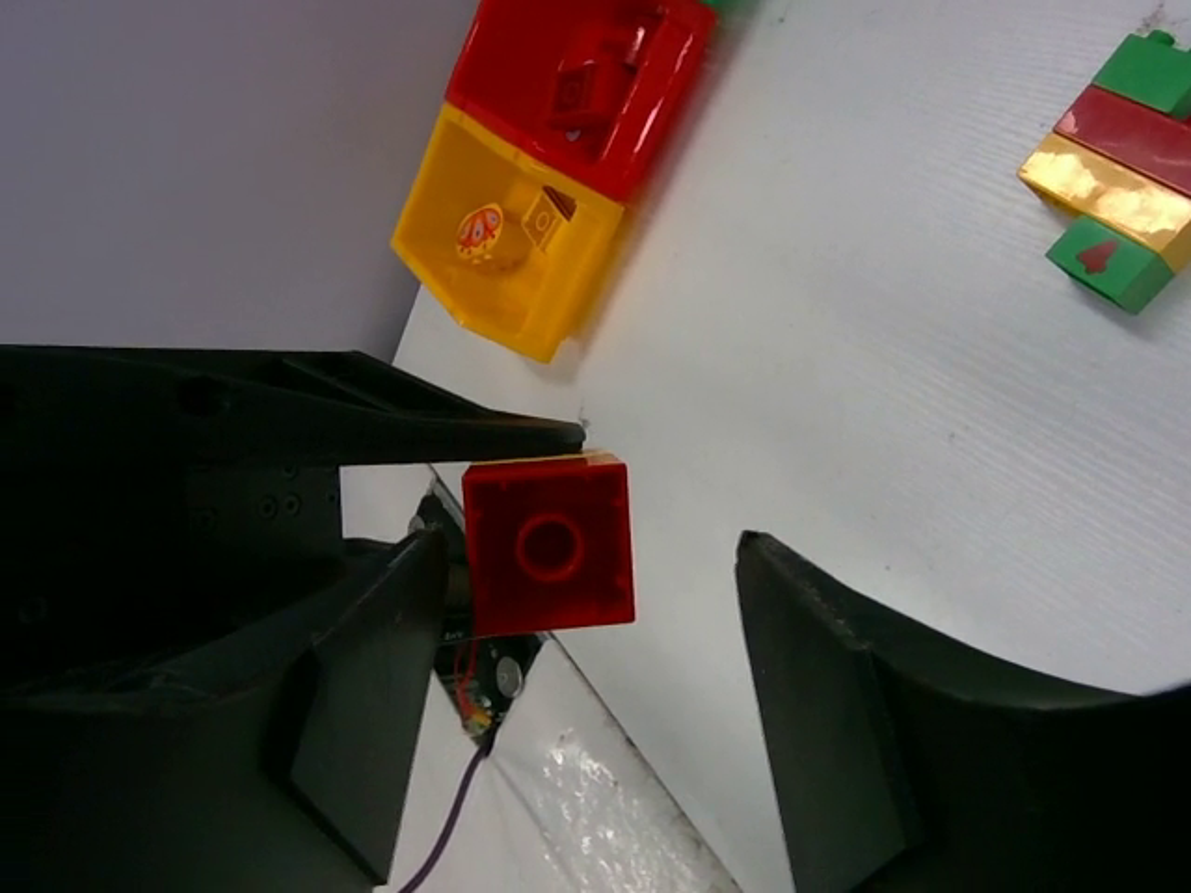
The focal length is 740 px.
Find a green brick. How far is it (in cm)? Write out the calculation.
Location: (1102, 259)
Edges: (1064, 236), (1157, 291)
Apparent size = sqrt((1157 - 1064)^2 + (291 - 236)^2) = 108 px
Physical size: about 3.9 cm
Distance from the camera = focal length * physical size / apparent size = 740 * 3.9 / 108 = 26.7 cm
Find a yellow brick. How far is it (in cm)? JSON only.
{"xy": [1065, 172], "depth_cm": 27.7}
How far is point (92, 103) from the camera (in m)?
0.537
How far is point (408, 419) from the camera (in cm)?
15.9
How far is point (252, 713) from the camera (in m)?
0.069
